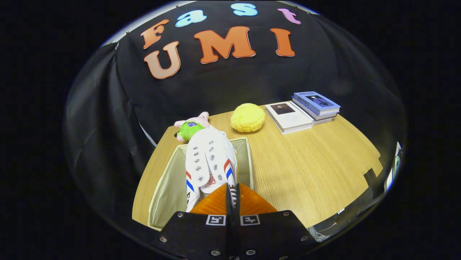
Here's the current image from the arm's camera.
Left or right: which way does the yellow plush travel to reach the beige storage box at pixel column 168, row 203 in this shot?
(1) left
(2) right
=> 1
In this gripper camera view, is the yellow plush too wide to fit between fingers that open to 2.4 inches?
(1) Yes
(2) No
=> 1
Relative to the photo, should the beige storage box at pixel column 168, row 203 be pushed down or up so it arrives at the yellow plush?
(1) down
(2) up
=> 2
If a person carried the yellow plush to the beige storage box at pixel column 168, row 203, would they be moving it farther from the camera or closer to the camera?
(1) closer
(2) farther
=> 1
